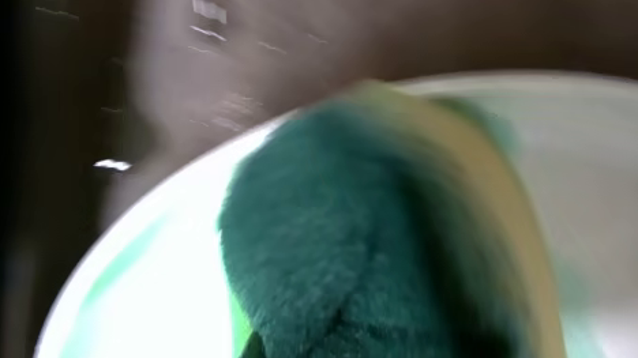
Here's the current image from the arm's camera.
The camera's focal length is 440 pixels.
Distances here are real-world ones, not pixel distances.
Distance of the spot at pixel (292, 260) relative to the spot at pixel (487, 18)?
5.8cm
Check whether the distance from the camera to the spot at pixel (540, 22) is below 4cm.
no
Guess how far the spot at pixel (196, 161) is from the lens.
9.3cm
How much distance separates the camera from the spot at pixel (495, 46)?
8.7cm
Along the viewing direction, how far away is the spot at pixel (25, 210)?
9.8cm
